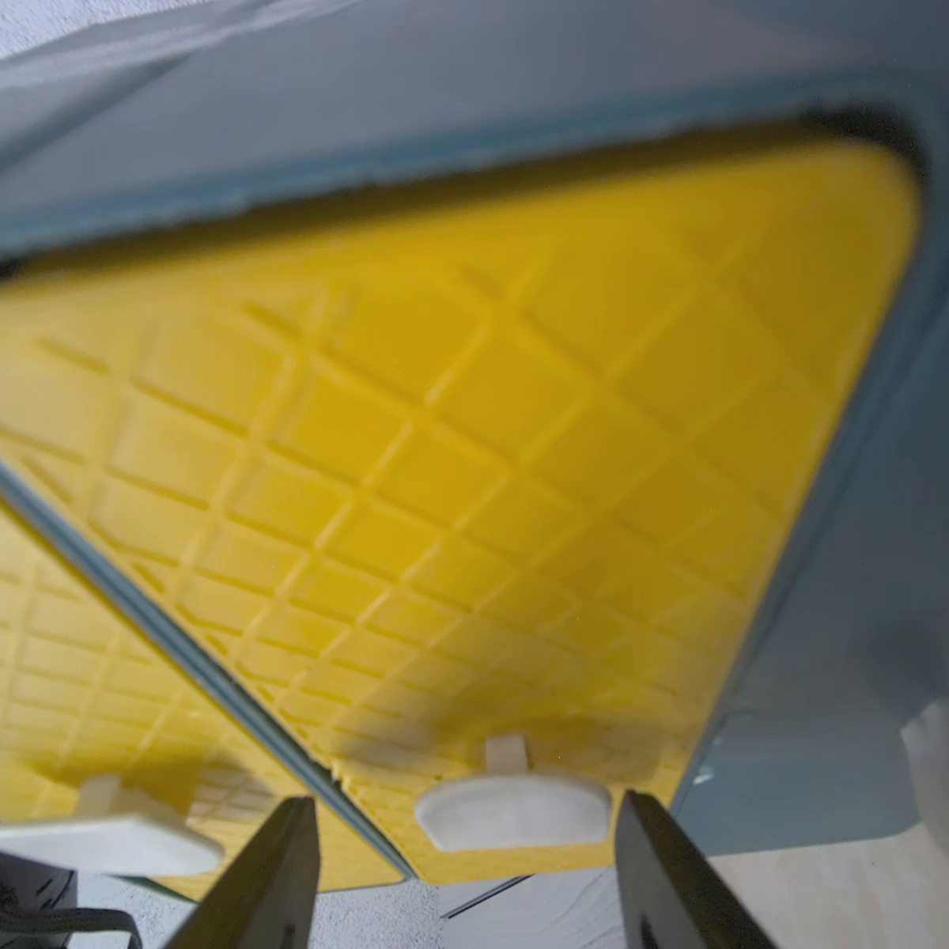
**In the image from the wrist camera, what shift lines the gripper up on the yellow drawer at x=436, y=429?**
left 0.4 centimetres and up 7.1 centimetres

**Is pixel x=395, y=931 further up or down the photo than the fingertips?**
down

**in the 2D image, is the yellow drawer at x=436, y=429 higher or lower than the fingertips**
higher

